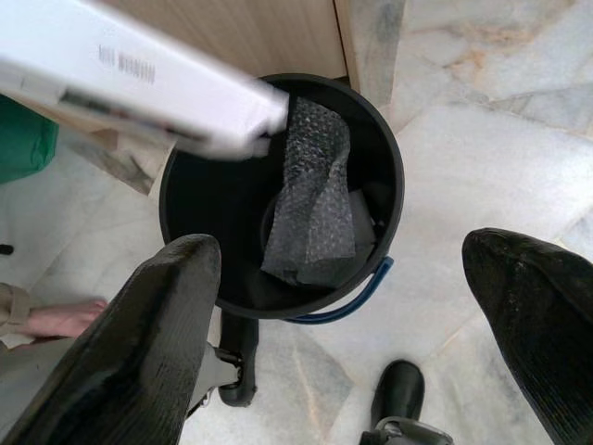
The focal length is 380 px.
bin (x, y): [395, 158]
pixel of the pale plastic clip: Not in the image
